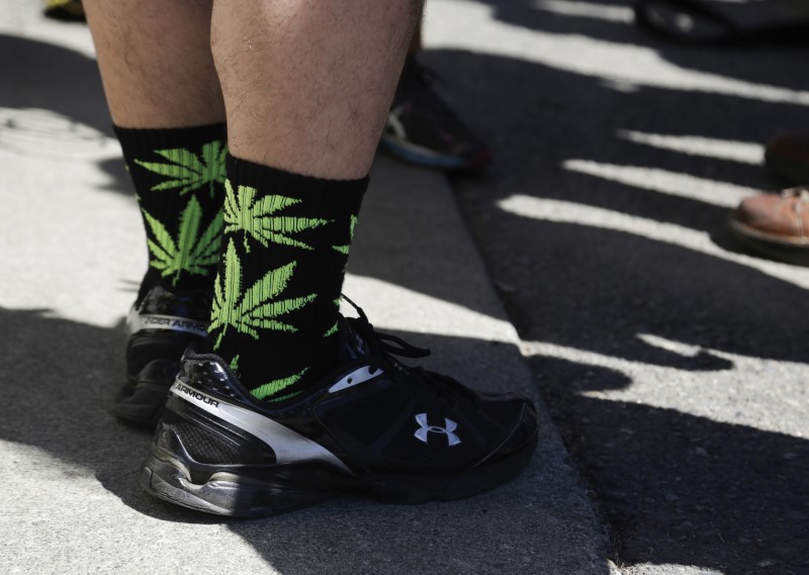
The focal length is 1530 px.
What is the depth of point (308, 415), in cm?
113.3
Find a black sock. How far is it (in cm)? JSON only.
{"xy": [281, 275], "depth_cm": 110.0}
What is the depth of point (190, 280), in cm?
126.1
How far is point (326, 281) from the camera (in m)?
1.11
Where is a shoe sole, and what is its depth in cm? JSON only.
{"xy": [312, 486], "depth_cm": 115.0}
